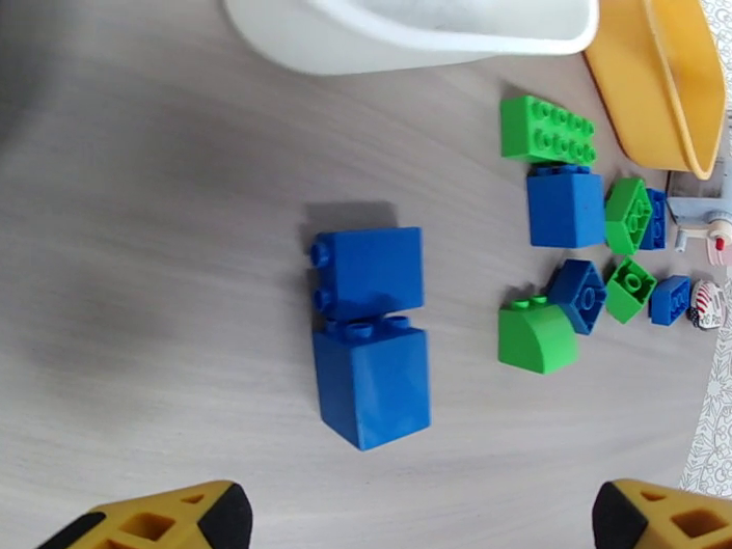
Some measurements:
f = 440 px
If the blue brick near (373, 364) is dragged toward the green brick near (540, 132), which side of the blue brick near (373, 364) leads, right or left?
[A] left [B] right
[B] right
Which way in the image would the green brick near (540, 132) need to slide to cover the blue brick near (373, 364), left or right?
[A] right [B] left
[B] left
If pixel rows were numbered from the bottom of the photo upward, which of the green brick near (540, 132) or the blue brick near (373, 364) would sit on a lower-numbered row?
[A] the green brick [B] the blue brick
[B] the blue brick
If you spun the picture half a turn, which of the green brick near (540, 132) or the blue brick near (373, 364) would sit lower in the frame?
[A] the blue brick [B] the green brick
[B] the green brick
